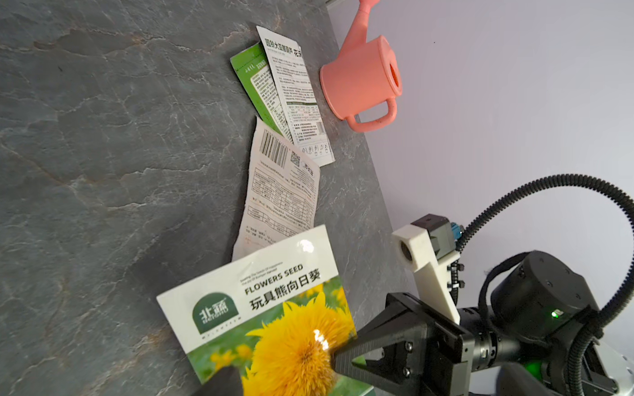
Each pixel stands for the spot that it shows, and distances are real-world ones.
The distance from the spot at pixel (x=526, y=130) to the spot at pixel (x=127, y=109) is 65.5 centimeters.
The distance from the spot at pixel (x=221, y=302) to the spot at pixel (x=424, y=275) is 14.8 centimeters.
The distance from the spot at pixel (x=372, y=153) to the spot at pixel (x=440, y=76) is 21.7 centimeters.
The estimated depth of the spot at pixel (x=127, y=109) from the camera is 24.6 centimeters.
The camera sees the spot at pixel (x=221, y=302) at a depth of 18.1 centimeters.
Relative to the camera, the spot at pixel (x=440, y=76) sits at a depth of 62.9 centimeters.
